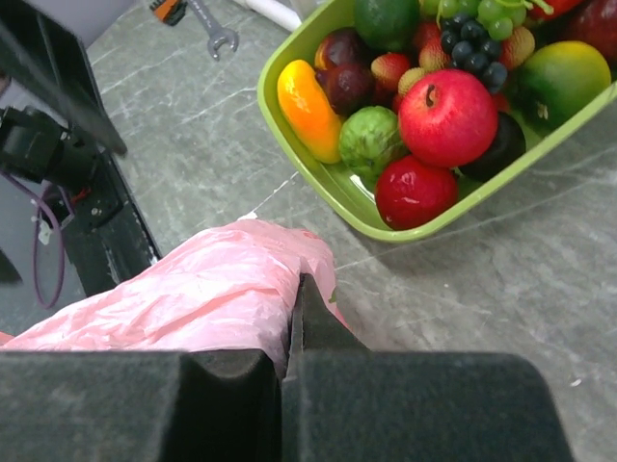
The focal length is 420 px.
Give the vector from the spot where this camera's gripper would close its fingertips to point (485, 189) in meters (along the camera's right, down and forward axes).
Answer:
(0.146, -0.052, 0.183)

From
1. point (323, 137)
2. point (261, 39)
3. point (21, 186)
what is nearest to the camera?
point (323, 137)

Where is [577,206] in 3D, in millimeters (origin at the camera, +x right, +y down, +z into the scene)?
(246, -22, 377)

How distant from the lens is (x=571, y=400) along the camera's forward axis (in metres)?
0.339

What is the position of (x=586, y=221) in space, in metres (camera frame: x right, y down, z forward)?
(0.250, -0.008, 0.370)

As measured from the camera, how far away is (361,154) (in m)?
0.407

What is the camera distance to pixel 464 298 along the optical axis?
392 mm

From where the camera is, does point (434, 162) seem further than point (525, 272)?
No

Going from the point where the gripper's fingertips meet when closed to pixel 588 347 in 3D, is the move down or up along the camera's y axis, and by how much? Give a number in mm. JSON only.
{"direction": "down", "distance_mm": 80}

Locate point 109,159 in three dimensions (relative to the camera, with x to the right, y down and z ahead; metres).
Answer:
(-0.303, -0.109, 0.636)

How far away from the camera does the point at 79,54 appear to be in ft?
0.716

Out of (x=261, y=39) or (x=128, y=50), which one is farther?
(x=128, y=50)

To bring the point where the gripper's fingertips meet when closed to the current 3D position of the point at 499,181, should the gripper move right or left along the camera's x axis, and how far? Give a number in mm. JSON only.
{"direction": "right", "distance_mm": 157}

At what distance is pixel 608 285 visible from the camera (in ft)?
1.151

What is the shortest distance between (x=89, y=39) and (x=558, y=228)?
0.824m

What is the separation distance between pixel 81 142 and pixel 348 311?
509 millimetres

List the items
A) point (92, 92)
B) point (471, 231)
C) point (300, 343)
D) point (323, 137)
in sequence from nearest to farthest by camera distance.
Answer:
1. point (300, 343)
2. point (92, 92)
3. point (471, 231)
4. point (323, 137)

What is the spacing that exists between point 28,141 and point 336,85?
0.400 meters

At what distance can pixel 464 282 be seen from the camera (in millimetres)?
396

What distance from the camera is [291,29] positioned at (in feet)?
1.791

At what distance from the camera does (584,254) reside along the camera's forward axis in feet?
1.193

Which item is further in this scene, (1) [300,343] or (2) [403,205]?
(2) [403,205]

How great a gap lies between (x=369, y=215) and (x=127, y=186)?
0.385 m

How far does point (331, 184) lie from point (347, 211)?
0.067 metres

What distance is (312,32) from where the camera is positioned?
0.460 meters

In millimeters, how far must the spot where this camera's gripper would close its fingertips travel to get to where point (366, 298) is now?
290
